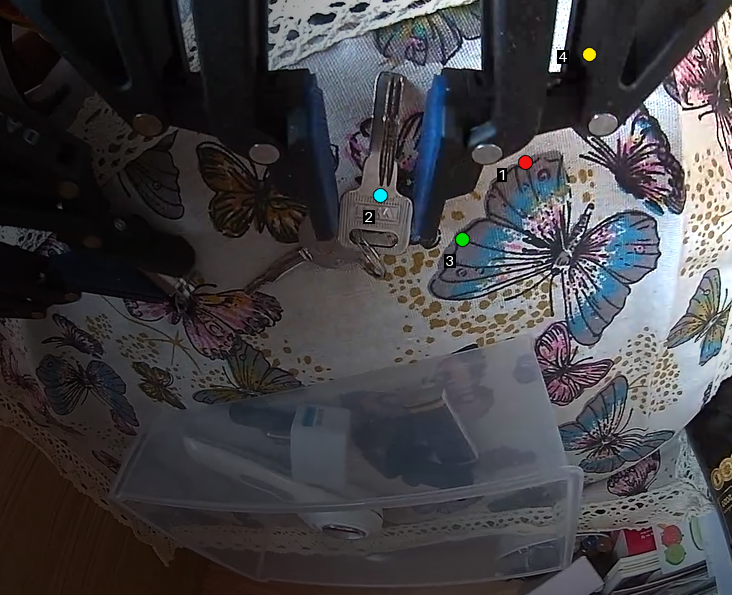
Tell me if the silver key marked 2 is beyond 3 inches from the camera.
yes

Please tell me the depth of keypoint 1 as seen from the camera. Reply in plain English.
In this image, the depth of keypoint 1 is roughly 4.7 inches.

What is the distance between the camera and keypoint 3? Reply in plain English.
In camera coordinates, keypoint 3 has a depth of 5.5 inches.

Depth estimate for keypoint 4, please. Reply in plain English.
The distance between the lens and keypoint 4 is 2.0 inches.

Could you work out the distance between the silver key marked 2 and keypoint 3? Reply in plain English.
Between the silver key marked 2 and keypoint 3, the distance is 1.5 inches.

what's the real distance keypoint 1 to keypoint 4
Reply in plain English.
Straight-line distance, keypoint 1 to keypoint 4: 2.8 inches.

